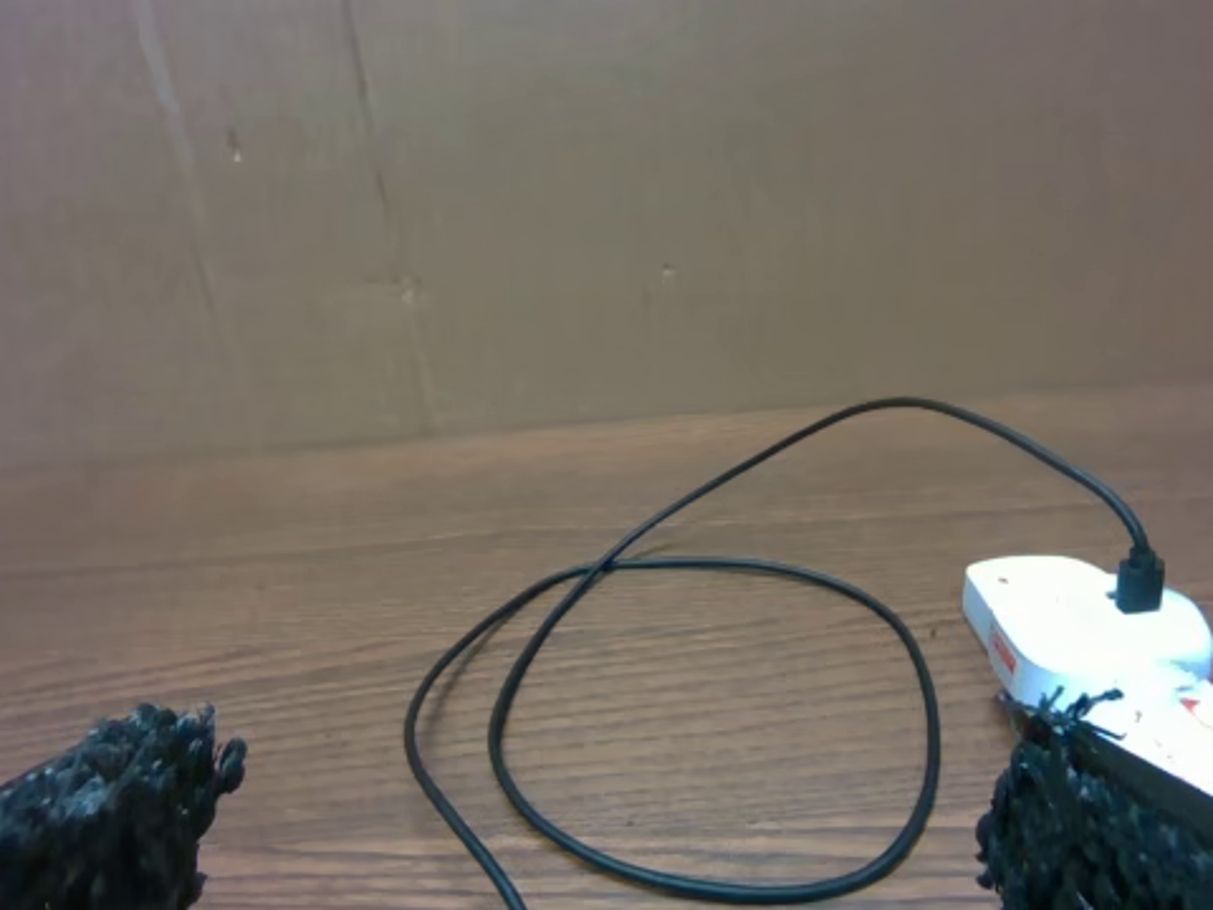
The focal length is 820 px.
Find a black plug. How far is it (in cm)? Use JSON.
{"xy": [1138, 595], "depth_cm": 29.2}
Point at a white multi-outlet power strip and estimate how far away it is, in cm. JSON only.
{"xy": [1070, 648], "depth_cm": 28.9}
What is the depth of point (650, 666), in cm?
38.2
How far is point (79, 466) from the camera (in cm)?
67.0
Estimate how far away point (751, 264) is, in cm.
59.4
